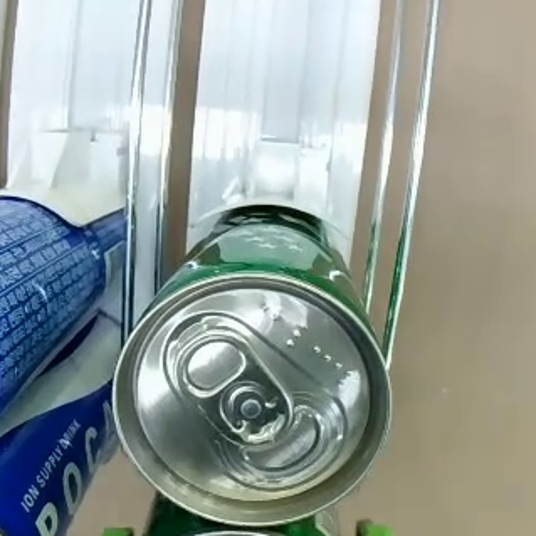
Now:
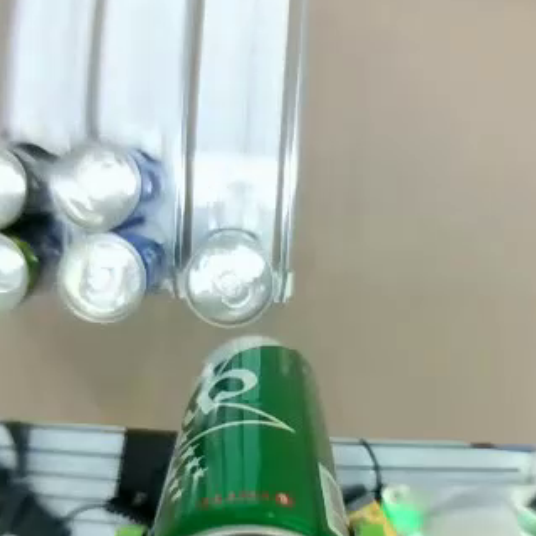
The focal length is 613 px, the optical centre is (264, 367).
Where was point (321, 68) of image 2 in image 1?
[449, 31]
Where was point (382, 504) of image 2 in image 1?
out of view
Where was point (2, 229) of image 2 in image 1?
out of view
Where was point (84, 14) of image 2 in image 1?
out of view
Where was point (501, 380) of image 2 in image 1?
out of view
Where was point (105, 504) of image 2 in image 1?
out of view
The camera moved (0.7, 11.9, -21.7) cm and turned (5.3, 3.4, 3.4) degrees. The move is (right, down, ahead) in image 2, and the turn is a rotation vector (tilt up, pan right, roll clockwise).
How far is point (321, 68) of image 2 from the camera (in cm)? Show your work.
In image 1: (449, 31)
Lens distortion: too large to triangulate
Depth by eye ≈ 43.2 cm
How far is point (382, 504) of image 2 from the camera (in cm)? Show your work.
In image 1: out of view, so can't triangulate
Depth by eye ≈ 69.9 cm
